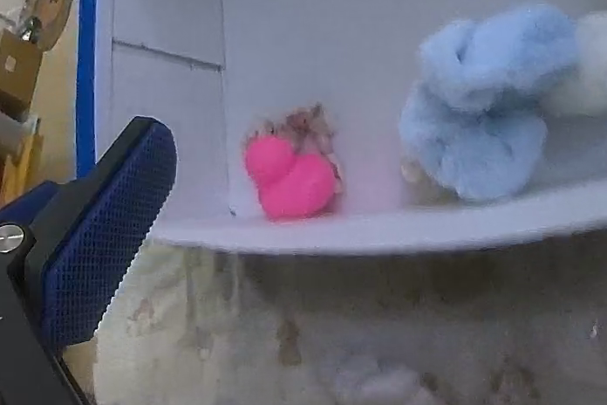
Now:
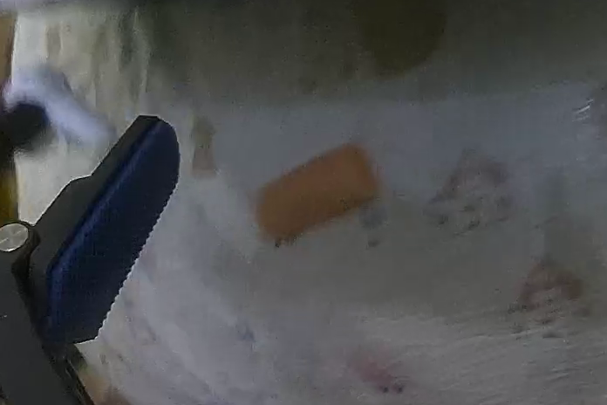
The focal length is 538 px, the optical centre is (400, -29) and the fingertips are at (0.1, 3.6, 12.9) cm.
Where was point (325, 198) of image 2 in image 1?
[394, 390]
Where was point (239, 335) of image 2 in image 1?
out of view
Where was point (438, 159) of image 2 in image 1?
[484, 364]
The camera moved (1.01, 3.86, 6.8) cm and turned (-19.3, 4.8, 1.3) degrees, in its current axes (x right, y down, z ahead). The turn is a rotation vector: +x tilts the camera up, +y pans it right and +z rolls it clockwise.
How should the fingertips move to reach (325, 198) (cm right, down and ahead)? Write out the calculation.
Same point in image 1: (394, 390)
Lens distortion: too large to triangulate
Depth by eye ~ 19.9 cm
Right of the camera ~ -3.0 cm
Down from the camera ~ 9.0 cm
From the fingertips = (right, down, depth) - fingertips = (-3.0, 9.0, 19.9) - (0.1, 3.6, 12.9) = (-3.1, 5.4, 7.0) cm
Between the fingers? no
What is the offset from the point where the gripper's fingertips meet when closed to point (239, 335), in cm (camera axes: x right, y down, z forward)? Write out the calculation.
Same point in image 1: out of view, so can't triangulate
Depth by eye ~ 19.8 cm
Right of the camera ~ -7.4 cm
Down from the camera ~ 16.7 cm
From the fingertips = (right, down, depth) - fingertips = (-7.4, 16.7, 19.8) - (0.1, 3.6, 12.9) = (-7.5, 13.1, 6.9) cm
Between the fingers? no
